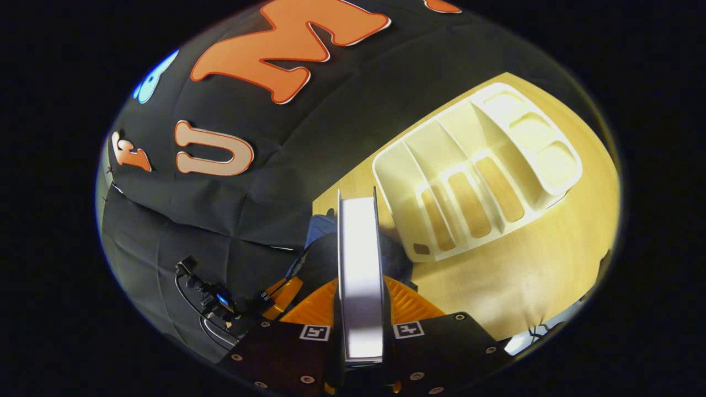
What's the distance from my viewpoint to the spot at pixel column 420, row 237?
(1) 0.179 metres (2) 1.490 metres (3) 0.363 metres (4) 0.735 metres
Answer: 3
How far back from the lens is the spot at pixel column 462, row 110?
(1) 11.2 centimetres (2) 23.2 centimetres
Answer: 2
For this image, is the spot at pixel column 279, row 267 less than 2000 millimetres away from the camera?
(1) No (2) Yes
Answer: 2
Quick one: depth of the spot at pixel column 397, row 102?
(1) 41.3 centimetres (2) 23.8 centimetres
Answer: 1
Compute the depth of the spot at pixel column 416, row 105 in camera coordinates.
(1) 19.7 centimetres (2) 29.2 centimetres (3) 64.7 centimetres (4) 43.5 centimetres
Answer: 4
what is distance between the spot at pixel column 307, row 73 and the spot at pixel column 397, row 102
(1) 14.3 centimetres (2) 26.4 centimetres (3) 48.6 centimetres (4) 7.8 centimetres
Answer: 2
